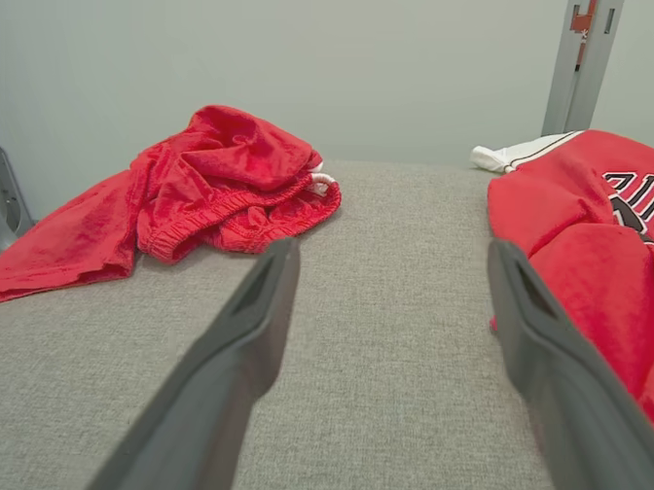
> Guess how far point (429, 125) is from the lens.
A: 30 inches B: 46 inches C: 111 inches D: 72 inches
A: 30 inches
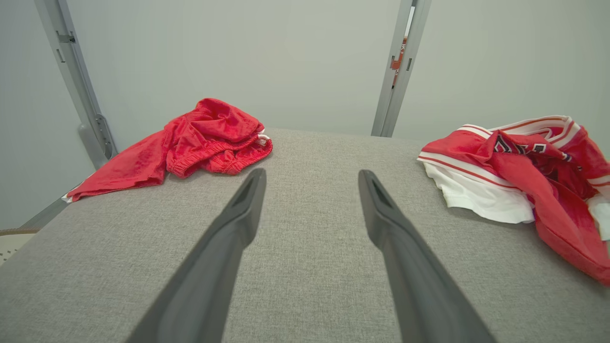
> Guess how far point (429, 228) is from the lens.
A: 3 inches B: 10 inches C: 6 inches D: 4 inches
B: 10 inches
